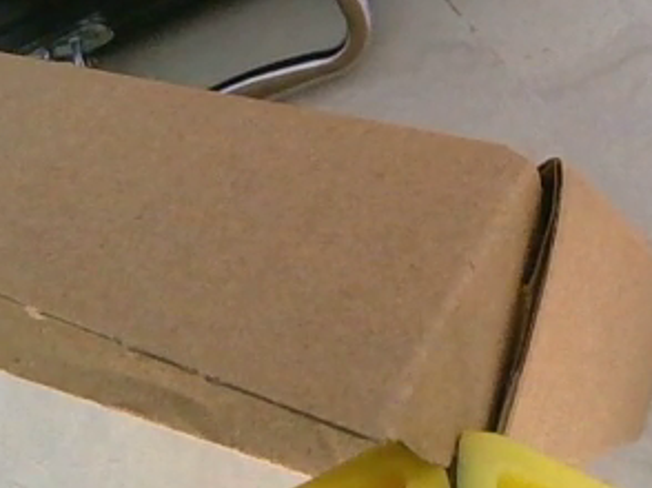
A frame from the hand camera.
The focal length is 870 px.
I'm wondering how far the surface at 393,331 is from the surface at 134,300. (Unit: centimeters)
Answer: 3.2
Depth estimate for the surface at 134,300, please. (Unit: centimeters)
Answer: 10.7
What's the spatial distance between the surface at 149,480 and the surface at 247,289? (Unit: centimeters)
Answer: 19.6
I need the actual distance from the surface at 391,324 to the surface at 588,367, not the on-screen one. (Unit: centimeters)
Answer: 6.2
what is distance of the surface at 149,480 to the camera
(Unit: centimeters)
Answer: 28.2
